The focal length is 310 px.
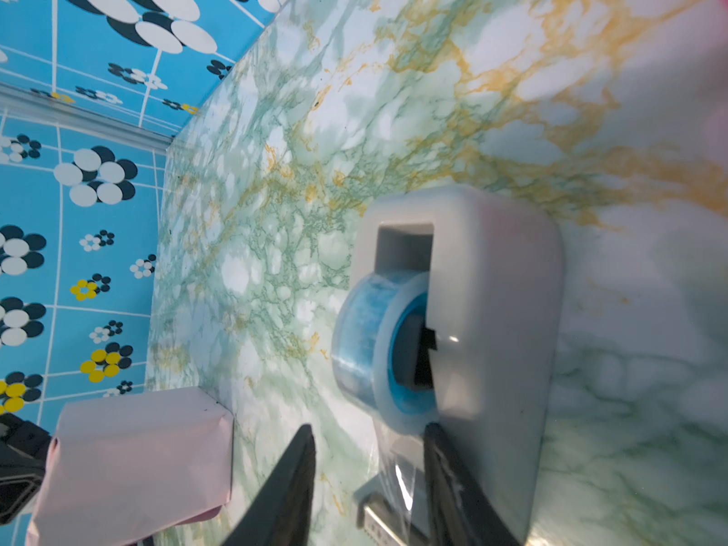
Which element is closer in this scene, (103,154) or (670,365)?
(670,365)

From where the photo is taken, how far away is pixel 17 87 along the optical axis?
2.037ft

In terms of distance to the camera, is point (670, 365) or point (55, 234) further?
point (55, 234)

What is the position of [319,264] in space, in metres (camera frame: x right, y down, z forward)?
(-0.030, -0.006, 0.213)

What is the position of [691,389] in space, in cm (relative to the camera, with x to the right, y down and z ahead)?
(8.6, 2.9, 7.8)

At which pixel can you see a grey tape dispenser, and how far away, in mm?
(490,330), 78 mm

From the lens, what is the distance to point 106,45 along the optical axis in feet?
1.507

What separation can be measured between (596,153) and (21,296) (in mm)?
998

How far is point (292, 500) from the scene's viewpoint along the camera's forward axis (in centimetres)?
7.3

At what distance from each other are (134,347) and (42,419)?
0.669ft

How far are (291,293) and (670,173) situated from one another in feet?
0.705

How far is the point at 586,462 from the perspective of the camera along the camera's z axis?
9.4cm

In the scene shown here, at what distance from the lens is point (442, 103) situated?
0.142 m

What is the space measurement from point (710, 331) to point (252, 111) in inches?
14.69

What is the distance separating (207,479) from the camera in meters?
0.293

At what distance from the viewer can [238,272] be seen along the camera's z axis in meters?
0.330

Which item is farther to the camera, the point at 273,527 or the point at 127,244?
the point at 127,244

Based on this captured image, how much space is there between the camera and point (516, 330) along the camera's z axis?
85 mm

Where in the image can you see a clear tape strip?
[405,472]
